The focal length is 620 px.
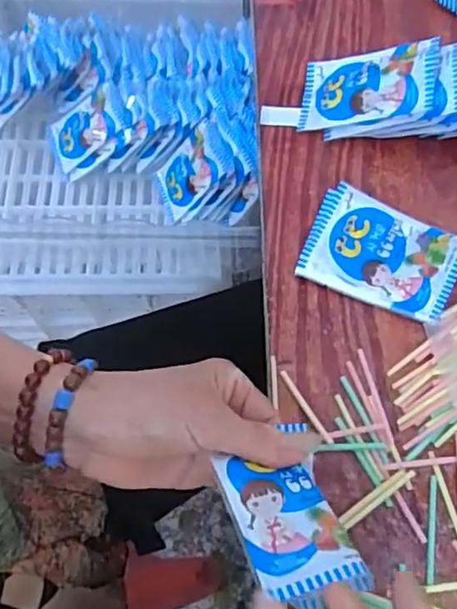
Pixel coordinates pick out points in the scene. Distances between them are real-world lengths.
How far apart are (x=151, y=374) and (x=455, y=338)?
0.20 meters

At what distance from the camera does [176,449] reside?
31.5cm

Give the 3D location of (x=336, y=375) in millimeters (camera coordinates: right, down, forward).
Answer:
(72, 47, 406)

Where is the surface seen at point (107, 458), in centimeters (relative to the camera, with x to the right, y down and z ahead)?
(-6.1, 7.8, 31.7)

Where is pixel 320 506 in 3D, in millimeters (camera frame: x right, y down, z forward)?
(44, 96, 288)

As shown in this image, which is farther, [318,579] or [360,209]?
[360,209]

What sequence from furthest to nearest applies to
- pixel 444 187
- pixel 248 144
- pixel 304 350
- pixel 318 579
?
pixel 248 144 > pixel 444 187 > pixel 304 350 > pixel 318 579

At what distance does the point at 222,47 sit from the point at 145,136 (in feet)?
0.44

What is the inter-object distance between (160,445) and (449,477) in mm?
188

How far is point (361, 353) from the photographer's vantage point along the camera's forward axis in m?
0.41

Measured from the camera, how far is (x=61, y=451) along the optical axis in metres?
0.32

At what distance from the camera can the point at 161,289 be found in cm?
67.9

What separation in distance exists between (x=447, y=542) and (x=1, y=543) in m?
0.27

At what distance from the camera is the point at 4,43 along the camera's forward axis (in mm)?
722

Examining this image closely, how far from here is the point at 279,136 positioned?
1.576ft

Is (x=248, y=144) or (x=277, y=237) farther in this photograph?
(x=248, y=144)

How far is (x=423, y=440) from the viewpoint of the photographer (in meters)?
0.38

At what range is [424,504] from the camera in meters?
0.37

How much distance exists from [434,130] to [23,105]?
0.49 m

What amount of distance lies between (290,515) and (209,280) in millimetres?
419

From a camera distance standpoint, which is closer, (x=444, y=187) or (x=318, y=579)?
(x=318, y=579)

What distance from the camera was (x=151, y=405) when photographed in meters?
0.32

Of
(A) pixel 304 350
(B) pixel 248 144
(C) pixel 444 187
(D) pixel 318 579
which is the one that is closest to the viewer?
(D) pixel 318 579
